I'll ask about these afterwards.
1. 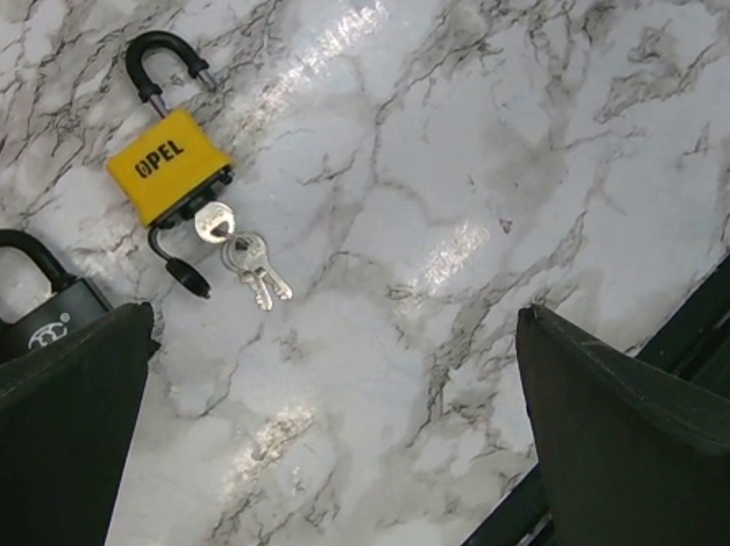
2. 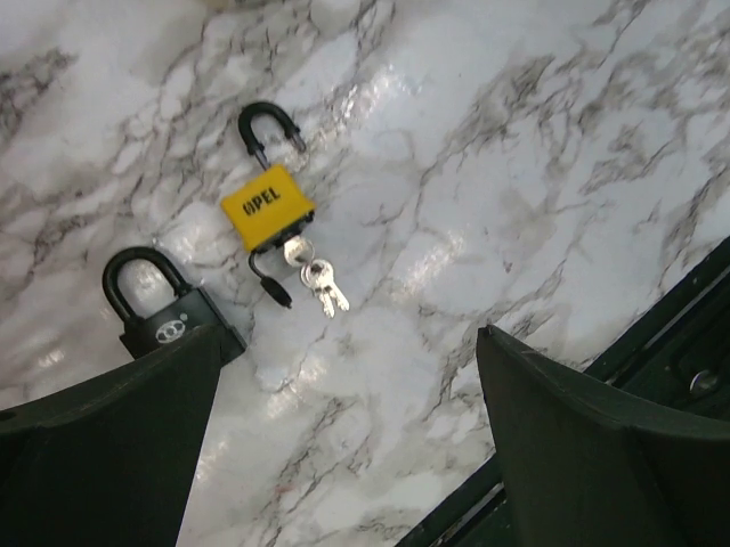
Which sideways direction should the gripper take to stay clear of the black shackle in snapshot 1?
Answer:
Right
